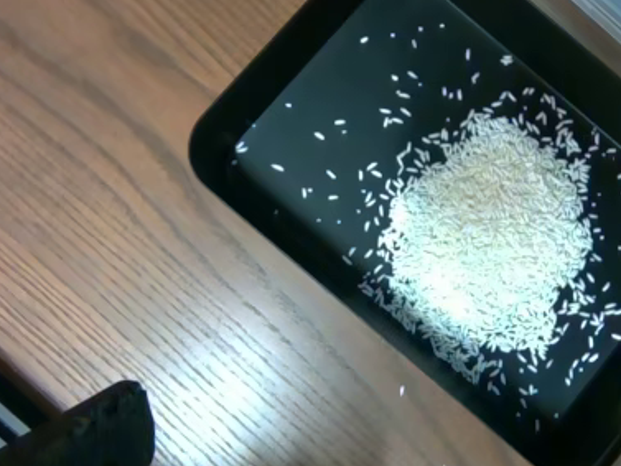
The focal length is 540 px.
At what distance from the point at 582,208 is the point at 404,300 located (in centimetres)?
11.8

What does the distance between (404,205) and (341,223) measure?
3.8cm

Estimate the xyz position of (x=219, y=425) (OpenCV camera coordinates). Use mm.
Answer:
(-50, 109, 315)

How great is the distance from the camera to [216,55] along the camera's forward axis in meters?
0.322

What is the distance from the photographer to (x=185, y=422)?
31.7 centimetres

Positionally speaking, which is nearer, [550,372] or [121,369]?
[550,372]

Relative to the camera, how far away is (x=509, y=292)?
0.298 metres

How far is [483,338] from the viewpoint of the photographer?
0.981 feet

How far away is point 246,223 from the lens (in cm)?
31.6

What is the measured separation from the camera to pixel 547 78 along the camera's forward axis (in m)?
0.299

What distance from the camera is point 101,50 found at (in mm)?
329

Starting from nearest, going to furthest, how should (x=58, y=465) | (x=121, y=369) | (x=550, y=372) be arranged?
(x=58, y=465), (x=550, y=372), (x=121, y=369)

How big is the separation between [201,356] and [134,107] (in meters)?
0.149

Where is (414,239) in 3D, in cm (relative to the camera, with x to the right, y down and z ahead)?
(6.1, 0.4, 30.5)

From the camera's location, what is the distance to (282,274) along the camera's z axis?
314 mm

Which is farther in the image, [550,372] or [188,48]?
[188,48]

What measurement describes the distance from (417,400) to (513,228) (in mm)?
114

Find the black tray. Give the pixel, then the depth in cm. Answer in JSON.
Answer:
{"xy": [282, 135], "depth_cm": 31.5}
